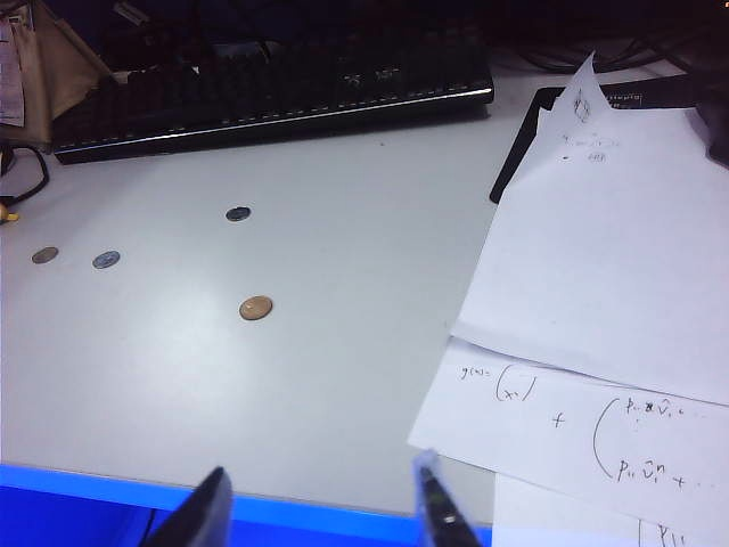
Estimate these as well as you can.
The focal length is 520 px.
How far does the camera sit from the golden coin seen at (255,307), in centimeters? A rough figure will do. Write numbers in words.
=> Thirty-two centimetres.
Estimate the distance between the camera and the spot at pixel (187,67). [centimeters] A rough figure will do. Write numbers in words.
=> Fifty-seven centimetres.
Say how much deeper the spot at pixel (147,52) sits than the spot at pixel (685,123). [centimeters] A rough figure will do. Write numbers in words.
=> Twenty-one centimetres.
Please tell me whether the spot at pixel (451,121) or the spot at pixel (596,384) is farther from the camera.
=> The spot at pixel (451,121).
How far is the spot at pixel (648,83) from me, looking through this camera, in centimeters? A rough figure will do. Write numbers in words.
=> Forty-six centimetres.
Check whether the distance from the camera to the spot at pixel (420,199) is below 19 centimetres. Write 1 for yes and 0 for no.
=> 0
